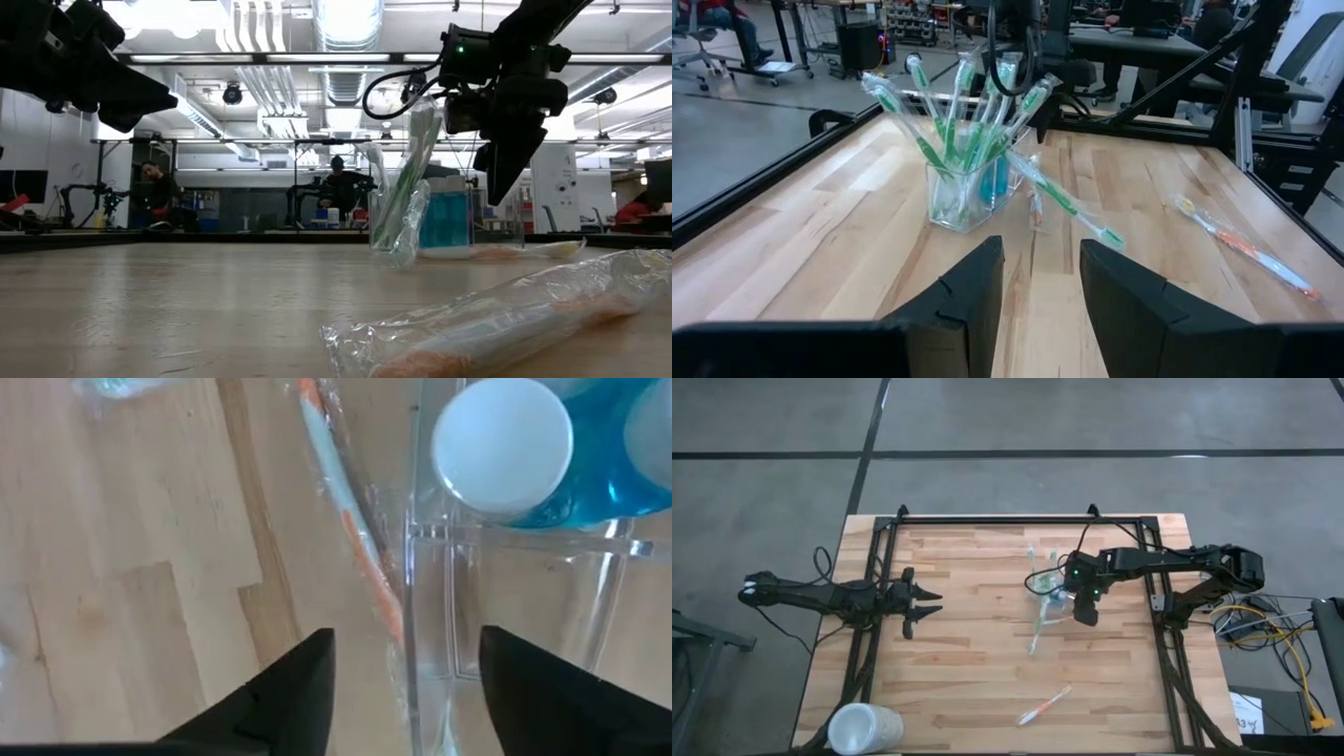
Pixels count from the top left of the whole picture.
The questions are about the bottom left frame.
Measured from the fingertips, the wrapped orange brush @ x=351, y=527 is 82 mm away.
